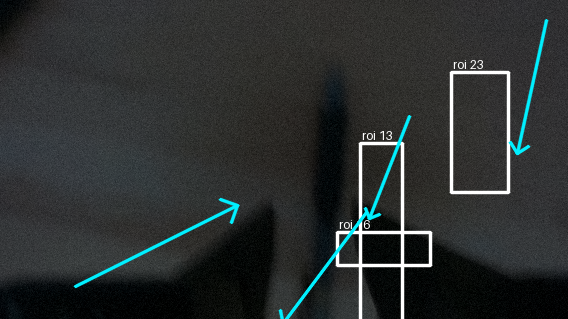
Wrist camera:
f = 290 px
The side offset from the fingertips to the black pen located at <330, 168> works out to 7 millimeters right.
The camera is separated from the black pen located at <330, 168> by 115 millimeters.
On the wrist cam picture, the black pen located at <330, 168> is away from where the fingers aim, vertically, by 14 millimeters up.
